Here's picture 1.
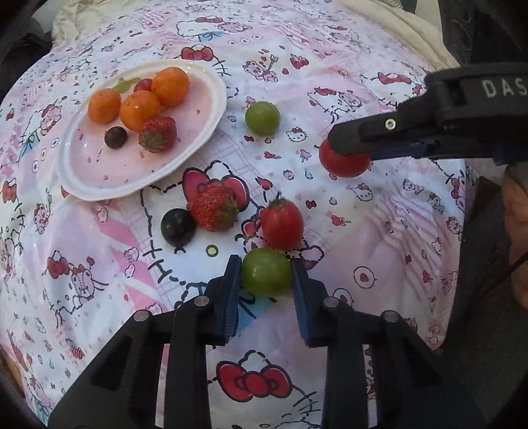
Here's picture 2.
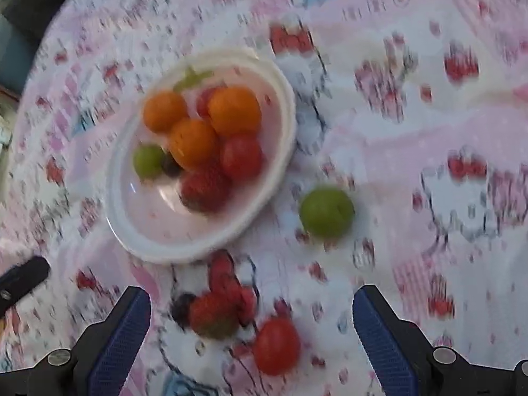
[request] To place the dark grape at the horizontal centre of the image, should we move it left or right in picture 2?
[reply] Right
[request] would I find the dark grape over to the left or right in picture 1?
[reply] Left
